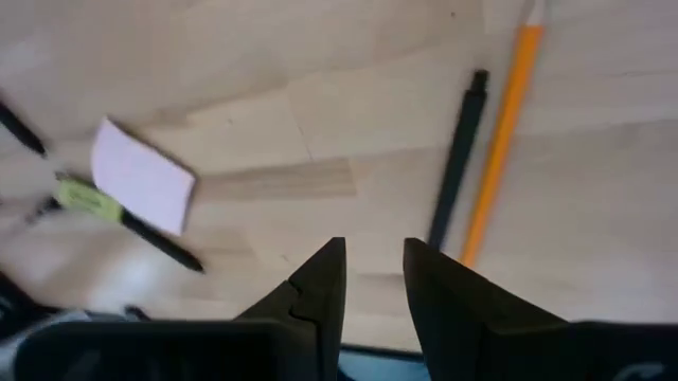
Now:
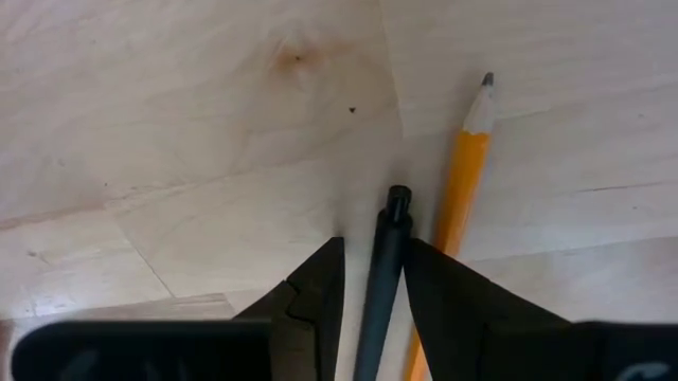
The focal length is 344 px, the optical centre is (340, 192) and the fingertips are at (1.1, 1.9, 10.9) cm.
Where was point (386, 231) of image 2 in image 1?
[469, 102]
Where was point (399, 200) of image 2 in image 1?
[479, 76]
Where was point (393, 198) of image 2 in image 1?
[475, 75]
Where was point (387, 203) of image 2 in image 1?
[471, 82]
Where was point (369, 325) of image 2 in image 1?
[448, 180]
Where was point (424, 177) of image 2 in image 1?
[497, 62]
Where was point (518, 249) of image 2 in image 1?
[561, 125]
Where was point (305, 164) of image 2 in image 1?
[417, 53]
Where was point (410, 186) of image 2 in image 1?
[487, 69]
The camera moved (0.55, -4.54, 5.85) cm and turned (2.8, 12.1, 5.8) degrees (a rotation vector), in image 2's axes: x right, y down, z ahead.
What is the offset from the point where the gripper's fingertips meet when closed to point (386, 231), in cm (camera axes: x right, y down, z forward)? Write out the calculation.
Match in image 1: (469, 102)
Lens distortion: small
Corrected for the turn = (469, 102) rotated by (-2.8, -12.1, -5.8) degrees = (382, 116)
Disparity in y = 116 − 231 = -115 px
Pixels from centre = 116 − 192 = -76 px
Depth = (focal length × move down − pixels from centre × move ahead) / disparity = (344 × (-4.54) − (-76) × 5.85) / (-115) = (-1561.76 − (-444.6)) / (-115) = -1117.16 / (-115) = 9.7 cm
Right of the camera = (x − centre x) × depth / focal length = (386 − 340) × 9.7 / 344 = 1.3 cm
Down from the camera = (y − centre y) × depth / focal length = (231 − 192) × 9.7 / 344 = 1.1 cm
Offset = (right, down, depth) − fingertips = (1.3, 1.1, 9.7) − (1.1, 1.9, 10.9) = (0.2, -0.8, -1.2) cm
If I closed now, would that point be between the fingertips? maybe
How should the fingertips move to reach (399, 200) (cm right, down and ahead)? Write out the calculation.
Match in image 1: (479, 76)
Lens distortion: small
Corrected for the turn = (479, 76) rotated by (-2.8, -12.1, -5.8) degrees = (388, 91)
Disparity in y = 91 − 200 = -109 px
Pixels from centre = 91 − 192 = -101 px
Depth = (focal length × move down − pixels from centre × move ahead) / disparity = (344 × (-4.54) − (-101) × 5.85) / (-109) = (-1561.76 − (-590.85)) / (-109) = -970.91 / (-109) = 8.9 cm
Right of the camera = (x − centre x) × depth / focal length = (399 − 340) × 8.9 / 344 = 1.5 cm
Down from the camera = (y − centre y) × depth / focal length = (200 − 192) × 8.9 / 344 = 0.2 cm
Offset = (right, down, depth) − fingertips = (1.5, 0.2, 8.9) − (1.1, 1.9, 10.9) = (0.4, -1.7, -2.0) cm
If I closed now, would that point be between the fingertips? no
